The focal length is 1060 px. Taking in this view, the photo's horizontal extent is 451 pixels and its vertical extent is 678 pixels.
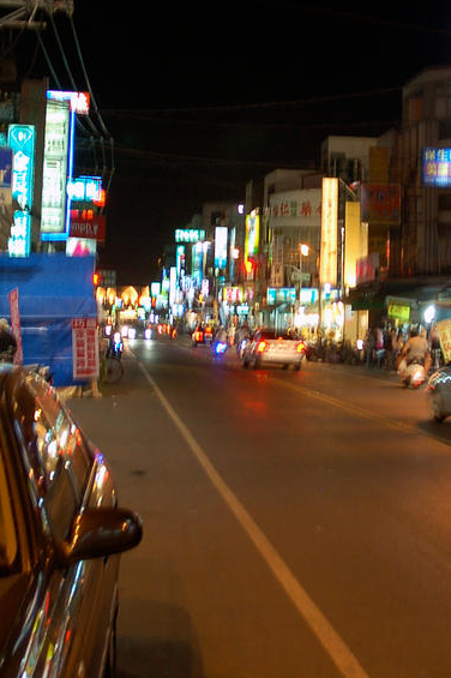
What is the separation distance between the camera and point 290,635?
20.6 feet

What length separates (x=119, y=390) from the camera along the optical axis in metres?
27.4

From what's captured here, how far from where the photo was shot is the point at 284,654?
5913mm

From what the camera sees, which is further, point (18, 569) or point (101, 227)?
point (101, 227)

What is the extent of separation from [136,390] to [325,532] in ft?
60.9

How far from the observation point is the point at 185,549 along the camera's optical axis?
28.0 feet

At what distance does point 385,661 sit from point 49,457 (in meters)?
2.59

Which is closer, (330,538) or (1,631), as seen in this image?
(1,631)

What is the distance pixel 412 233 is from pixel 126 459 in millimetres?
44911

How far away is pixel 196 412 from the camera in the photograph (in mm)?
21119

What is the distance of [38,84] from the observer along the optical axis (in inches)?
1774

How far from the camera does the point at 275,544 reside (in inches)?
343

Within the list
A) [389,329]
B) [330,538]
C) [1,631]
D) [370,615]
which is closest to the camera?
[1,631]

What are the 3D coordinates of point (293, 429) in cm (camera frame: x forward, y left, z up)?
(1780, -113, -146)

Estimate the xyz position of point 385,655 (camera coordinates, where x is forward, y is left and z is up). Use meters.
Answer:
(5.85, -0.86, -1.68)

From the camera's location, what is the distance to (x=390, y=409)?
21730 millimetres

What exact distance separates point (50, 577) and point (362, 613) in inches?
148

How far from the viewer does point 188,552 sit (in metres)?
8.40

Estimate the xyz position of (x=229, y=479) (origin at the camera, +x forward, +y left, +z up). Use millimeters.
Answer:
(12197, -58, -1553)

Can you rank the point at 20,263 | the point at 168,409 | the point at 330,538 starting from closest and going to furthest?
the point at 330,538 < the point at 168,409 < the point at 20,263

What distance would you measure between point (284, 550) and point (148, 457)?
5687 mm

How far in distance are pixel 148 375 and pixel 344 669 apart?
99.2 feet

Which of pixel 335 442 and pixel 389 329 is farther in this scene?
pixel 389 329
